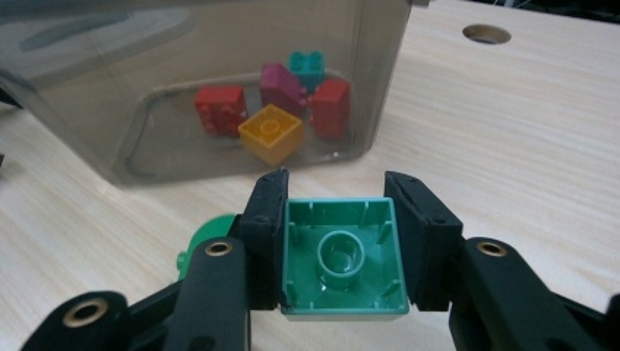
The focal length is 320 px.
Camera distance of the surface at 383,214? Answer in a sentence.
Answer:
The surface at 383,214 sits about 9.3 centimeters away.
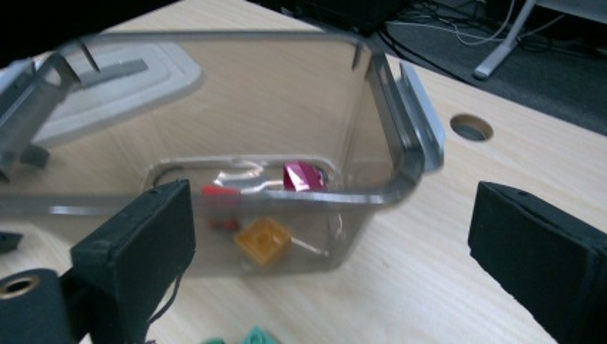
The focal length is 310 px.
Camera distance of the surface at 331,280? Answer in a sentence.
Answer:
The surface at 331,280 sits about 24.9 centimeters away.
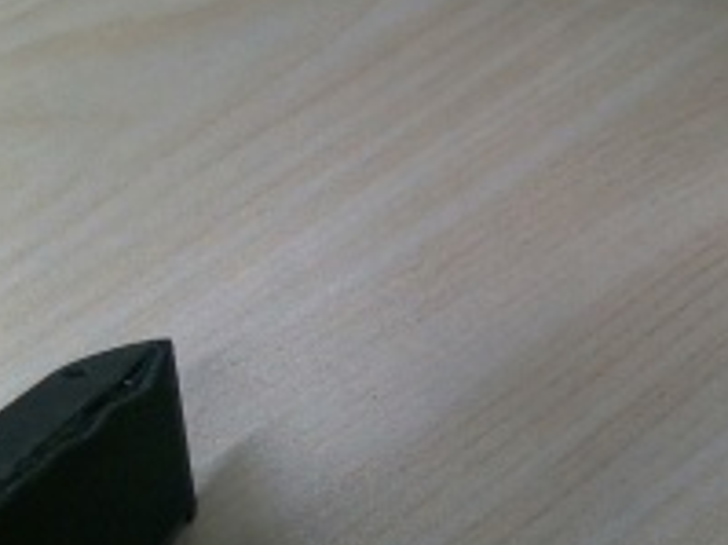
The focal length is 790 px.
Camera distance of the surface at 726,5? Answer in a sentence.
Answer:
The surface at 726,5 sits about 13.1 centimeters away.
